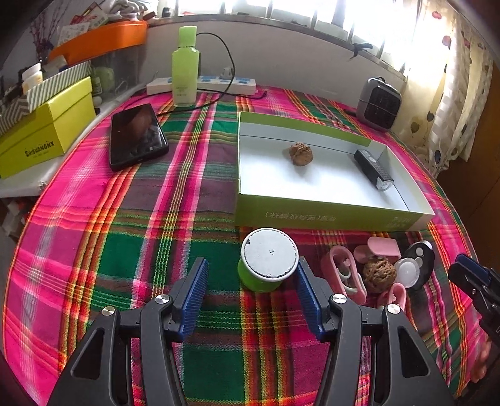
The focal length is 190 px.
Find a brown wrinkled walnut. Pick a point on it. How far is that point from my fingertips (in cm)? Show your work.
Where the fingertips would meet: pixel (249, 262), depth ≈ 13.1 cm
Brown wrinkled walnut: pixel (300, 153), depth ≈ 19.7 cm
Ahead = object depth − fingertip depth = 19.7 − 13.1 = 6.6 cm
Right of the fingertips ≈ 5.5 cm
Down from the fingertips ≈ -9.9 cm
Distance = √(ahead² + right² + down²) = √(6.6² + 5.5² + (-9.9)²) = 13.1 cm
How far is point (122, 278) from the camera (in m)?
0.11
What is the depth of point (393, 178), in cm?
23.1
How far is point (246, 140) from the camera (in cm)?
23.2
